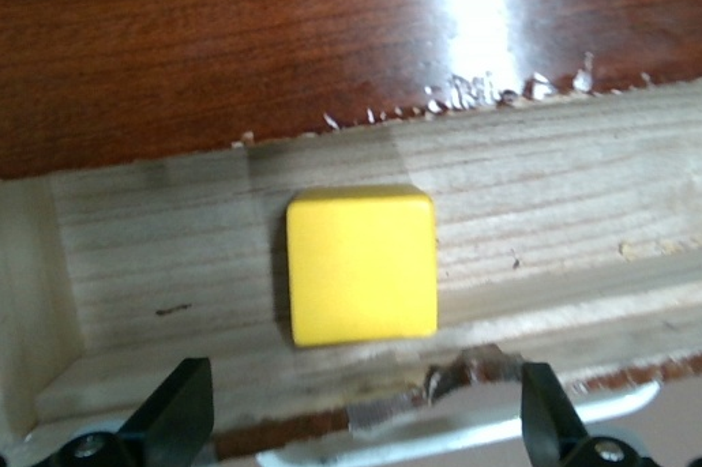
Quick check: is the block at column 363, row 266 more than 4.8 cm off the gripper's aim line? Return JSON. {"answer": false}
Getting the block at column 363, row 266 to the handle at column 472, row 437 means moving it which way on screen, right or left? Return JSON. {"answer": "right"}
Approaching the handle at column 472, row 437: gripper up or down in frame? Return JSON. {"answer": "down"}
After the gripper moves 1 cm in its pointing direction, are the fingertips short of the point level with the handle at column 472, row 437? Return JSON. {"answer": true}
